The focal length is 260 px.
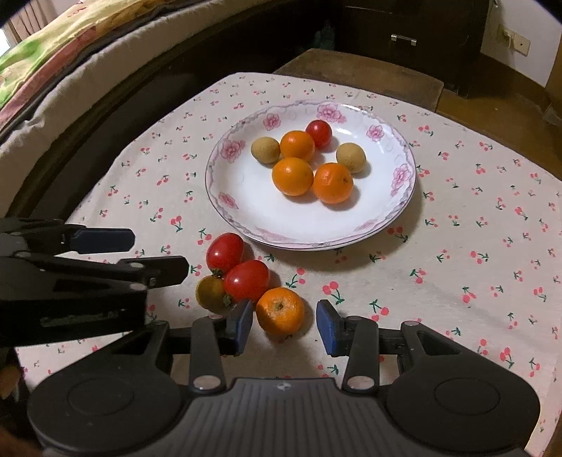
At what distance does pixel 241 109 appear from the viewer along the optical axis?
0.323 m

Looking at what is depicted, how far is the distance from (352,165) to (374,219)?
6.0cm

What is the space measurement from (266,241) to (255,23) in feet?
1.908

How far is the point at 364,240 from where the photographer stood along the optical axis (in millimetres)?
204

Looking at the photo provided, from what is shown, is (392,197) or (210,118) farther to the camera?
(210,118)

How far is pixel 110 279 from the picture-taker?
92 millimetres

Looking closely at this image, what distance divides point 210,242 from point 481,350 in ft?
0.806

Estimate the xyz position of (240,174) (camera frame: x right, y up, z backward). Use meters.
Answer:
(-0.041, 0.067, -0.244)

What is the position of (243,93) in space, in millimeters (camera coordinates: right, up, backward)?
(-61, 228, -346)

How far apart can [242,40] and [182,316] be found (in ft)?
1.849

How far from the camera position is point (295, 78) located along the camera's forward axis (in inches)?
13.68

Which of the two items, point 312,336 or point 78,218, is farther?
point 78,218

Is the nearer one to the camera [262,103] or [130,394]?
[130,394]

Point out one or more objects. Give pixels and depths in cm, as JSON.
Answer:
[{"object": "yellowish fruit", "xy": [210, 292], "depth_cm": 18.3}]

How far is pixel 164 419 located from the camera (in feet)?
0.134

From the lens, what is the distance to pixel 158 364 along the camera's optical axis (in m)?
0.064

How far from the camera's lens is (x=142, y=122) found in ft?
1.115

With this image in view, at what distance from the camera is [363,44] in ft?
2.400
